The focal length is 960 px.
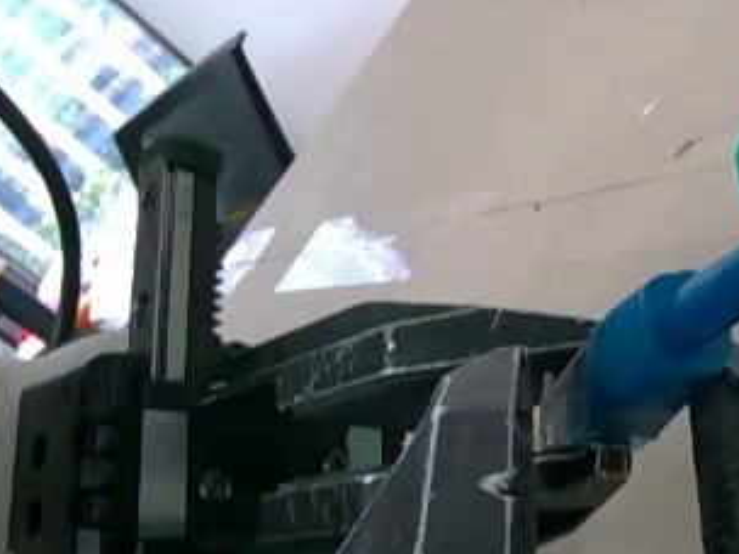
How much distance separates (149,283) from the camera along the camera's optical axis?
0.165 metres

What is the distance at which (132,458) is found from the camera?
0.150 metres

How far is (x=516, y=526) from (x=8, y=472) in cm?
12.0

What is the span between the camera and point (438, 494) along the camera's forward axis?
0.070 m

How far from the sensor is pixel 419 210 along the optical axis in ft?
1.682

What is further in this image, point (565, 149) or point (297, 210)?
point (297, 210)

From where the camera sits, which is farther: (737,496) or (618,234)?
(618,234)

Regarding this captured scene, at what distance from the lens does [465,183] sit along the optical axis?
0.488 meters

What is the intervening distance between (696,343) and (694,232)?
0.251 metres

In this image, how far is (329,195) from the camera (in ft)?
2.129

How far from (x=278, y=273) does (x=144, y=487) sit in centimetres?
47.2

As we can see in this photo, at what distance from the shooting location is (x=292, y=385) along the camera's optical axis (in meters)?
0.140

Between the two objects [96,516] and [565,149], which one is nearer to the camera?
[96,516]

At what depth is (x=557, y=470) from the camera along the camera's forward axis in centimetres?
10.6

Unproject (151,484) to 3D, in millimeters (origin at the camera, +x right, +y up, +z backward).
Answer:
(-32, -31, -150)

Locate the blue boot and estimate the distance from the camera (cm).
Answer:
(645, 351), 8.0 cm

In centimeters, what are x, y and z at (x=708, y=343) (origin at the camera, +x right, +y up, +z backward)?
(2.8, -0.6, -7.7)
